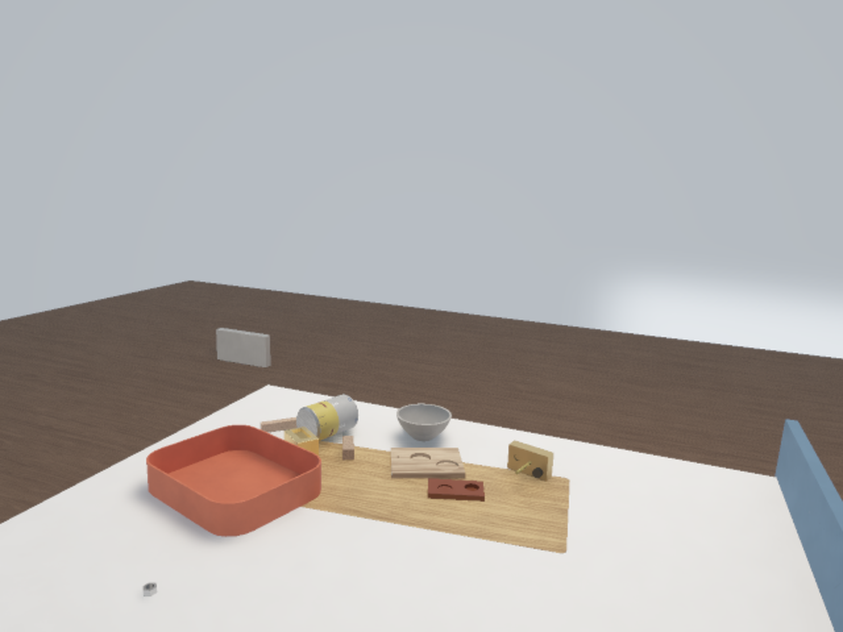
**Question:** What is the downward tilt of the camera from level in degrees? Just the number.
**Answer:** 13

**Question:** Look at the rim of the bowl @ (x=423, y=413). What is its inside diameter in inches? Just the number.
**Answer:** 4.2

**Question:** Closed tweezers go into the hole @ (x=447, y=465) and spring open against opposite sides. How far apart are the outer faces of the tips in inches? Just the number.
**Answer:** 1.7

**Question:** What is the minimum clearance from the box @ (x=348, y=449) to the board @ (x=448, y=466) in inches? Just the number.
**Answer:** 2.7

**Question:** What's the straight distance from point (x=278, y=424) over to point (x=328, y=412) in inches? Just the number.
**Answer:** 5.0

